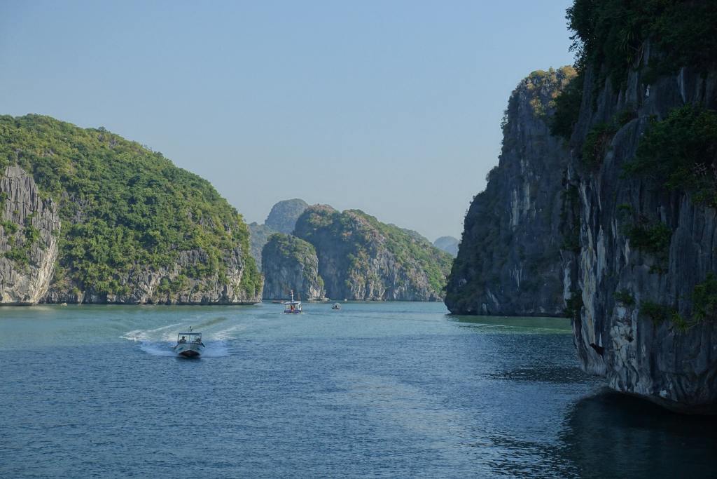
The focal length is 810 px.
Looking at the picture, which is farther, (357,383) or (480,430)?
(357,383)

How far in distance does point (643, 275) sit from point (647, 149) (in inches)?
240

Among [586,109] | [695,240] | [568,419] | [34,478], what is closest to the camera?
[34,478]

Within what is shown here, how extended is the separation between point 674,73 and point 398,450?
2257 centimetres

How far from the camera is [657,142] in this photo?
1470 inches

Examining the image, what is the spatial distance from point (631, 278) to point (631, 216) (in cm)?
309

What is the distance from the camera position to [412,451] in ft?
118

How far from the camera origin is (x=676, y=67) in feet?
129

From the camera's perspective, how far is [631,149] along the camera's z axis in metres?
40.8

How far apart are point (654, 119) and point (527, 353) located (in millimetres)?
42582

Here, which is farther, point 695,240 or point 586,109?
point 586,109

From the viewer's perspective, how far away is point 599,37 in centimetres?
4794

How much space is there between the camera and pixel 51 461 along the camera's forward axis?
109 feet

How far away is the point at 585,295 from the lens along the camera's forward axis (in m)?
50.0

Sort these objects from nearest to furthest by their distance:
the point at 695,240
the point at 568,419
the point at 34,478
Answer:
the point at 34,478
the point at 695,240
the point at 568,419

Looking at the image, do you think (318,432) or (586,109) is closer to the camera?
(318,432)

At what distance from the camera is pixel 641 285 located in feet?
129

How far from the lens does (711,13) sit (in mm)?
38344

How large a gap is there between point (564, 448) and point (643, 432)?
16.2 ft

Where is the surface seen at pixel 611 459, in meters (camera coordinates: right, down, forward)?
(10.49, 9.11, 33.56)

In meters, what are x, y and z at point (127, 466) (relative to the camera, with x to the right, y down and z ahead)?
(-9.36, 9.14, 32.75)

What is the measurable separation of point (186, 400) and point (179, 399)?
500mm

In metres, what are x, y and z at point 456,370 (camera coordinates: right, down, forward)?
(7.92, 10.55, 65.25)
